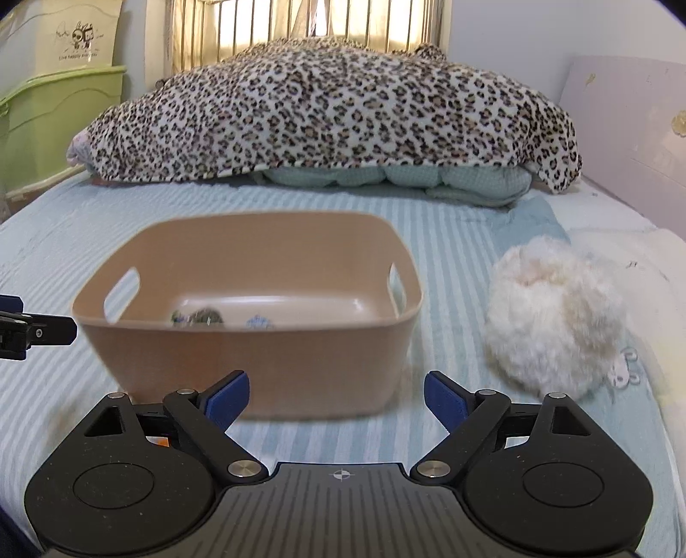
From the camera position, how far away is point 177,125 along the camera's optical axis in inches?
26.66

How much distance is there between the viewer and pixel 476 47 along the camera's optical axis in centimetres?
91.4

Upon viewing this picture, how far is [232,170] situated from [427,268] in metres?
0.541

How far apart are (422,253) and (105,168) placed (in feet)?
3.052

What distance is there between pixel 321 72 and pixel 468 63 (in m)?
0.809

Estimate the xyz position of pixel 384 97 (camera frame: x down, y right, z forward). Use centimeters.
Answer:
(-44.2, 9.3, 59.0)

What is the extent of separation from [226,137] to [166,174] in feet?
0.707

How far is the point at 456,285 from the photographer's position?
1.429 ft

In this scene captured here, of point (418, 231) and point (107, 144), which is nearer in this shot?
point (418, 231)

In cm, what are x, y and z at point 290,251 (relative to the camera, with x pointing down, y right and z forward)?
(-5.8, -6.0, 37.0)

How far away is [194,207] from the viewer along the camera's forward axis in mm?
633

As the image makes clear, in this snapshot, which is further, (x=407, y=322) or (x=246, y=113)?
(x=246, y=113)

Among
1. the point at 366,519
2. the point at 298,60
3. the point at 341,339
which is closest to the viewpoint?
the point at 366,519

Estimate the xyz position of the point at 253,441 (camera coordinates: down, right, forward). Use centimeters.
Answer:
(11.7, -7.3, 24.3)

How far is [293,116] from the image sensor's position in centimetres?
62.7

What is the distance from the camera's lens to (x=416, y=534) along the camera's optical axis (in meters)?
0.041

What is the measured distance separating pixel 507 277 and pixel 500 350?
4.03 inches

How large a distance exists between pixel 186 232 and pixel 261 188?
41.1 centimetres

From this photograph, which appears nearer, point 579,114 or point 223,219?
point 223,219

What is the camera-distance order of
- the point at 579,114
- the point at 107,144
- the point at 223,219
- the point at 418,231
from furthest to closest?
the point at 579,114 → the point at 107,144 → the point at 418,231 → the point at 223,219

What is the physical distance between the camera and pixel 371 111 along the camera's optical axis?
0.606 metres

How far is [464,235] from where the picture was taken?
1.892ft

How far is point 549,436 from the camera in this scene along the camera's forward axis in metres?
0.061
